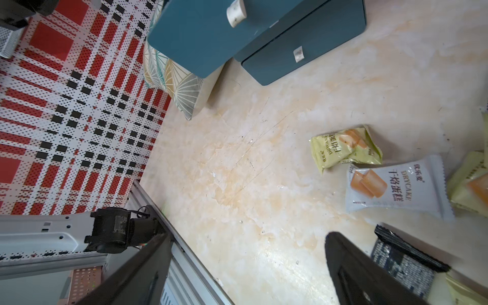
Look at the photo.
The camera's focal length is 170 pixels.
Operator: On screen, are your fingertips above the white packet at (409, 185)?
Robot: No.
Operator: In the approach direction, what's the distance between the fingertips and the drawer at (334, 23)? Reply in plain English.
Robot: 23.1 cm along the approach axis.
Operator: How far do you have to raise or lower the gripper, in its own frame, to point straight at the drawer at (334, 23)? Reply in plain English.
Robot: Moving 13.0 cm up aligns it.
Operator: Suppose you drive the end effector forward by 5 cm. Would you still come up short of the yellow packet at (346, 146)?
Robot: Yes
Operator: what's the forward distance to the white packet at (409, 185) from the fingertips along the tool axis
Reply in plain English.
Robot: 7.5 cm more.
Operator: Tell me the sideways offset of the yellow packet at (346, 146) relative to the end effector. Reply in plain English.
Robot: Something like 12.0 cm right.
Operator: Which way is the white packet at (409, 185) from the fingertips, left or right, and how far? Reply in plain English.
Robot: Probably 16.1 cm right.
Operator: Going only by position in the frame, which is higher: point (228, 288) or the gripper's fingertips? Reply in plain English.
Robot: In the frame, the gripper's fingertips appear higher than point (228, 288).
